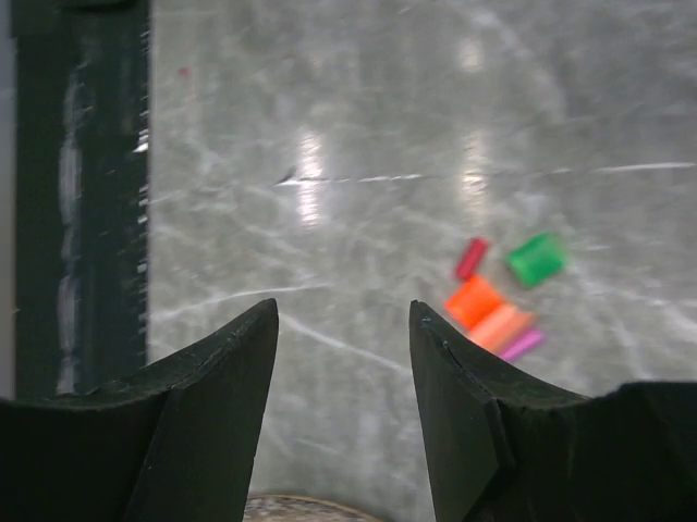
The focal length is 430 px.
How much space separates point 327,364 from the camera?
1.023ft

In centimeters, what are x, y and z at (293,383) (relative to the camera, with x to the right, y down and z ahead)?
(-4.6, 9.2, 31.5)

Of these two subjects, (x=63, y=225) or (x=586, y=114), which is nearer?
(x=586, y=114)

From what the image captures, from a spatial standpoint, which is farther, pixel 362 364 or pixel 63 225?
pixel 63 225

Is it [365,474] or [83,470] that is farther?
[365,474]

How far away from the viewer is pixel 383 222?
309mm

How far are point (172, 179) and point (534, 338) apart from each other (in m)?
0.291

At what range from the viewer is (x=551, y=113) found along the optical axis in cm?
29.4

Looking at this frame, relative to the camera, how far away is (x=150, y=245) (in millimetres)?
337

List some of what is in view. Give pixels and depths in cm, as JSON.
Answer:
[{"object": "green cap", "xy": [536, 260], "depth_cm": 28.0}, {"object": "red cap", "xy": [471, 258], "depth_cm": 29.0}, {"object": "pink cap", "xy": [523, 344], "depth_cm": 28.0}, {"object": "orange cap", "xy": [474, 301], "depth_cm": 28.5}]

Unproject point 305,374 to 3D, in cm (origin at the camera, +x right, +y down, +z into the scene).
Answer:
(-3.7, 8.5, 31.4)

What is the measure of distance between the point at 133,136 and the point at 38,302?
15.7cm

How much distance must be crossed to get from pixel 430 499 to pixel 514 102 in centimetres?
28.4

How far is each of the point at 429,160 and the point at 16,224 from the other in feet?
1.114

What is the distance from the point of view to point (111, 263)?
0.340m

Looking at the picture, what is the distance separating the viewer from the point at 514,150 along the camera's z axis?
11.70 inches

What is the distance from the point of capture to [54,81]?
0.351m

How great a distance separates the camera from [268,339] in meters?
0.136
